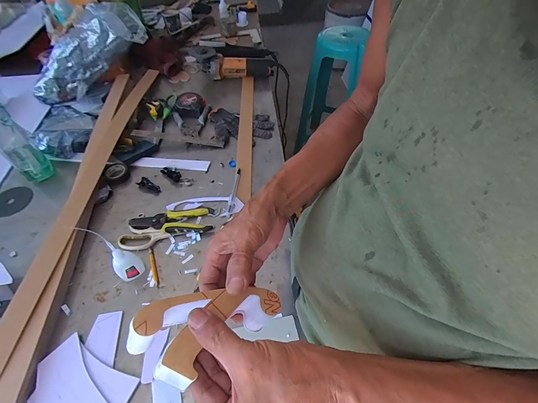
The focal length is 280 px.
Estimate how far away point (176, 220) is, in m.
0.591
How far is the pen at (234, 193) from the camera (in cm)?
65.6
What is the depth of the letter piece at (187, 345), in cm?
26.1
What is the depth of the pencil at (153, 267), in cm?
54.1
